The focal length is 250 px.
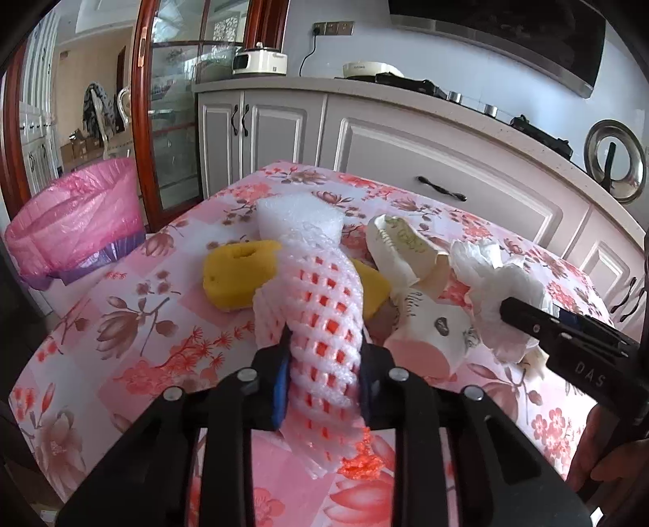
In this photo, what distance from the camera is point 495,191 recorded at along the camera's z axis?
453 millimetres

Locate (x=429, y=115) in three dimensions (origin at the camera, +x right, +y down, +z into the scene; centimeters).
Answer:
(23.9, -34.4, 45.5)

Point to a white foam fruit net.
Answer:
(321, 308)

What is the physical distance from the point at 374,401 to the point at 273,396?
32 millimetres

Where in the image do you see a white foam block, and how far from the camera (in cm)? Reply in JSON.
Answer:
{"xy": [300, 214], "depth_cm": 21.8}

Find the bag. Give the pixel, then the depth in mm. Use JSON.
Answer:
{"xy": [503, 295], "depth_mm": 144}

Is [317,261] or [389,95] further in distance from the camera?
[389,95]

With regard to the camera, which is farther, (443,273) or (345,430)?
(443,273)

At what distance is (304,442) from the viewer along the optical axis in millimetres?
83

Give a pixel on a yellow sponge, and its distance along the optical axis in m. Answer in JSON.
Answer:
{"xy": [239, 275], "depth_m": 0.181}

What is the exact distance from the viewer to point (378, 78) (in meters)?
0.630

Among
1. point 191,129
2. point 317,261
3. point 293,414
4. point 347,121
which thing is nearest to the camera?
point 293,414

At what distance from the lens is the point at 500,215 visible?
1.540 feet

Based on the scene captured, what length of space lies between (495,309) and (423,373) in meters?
0.070

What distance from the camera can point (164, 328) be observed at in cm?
16.6

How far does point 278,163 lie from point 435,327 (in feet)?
1.479

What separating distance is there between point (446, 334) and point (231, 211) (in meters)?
0.286

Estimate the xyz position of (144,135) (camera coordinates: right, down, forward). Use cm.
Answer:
(-86.7, -63.6, 84.8)

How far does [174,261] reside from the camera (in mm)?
224

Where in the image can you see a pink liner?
[77, 218]

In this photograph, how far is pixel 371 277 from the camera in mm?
196

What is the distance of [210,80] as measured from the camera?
3.306ft
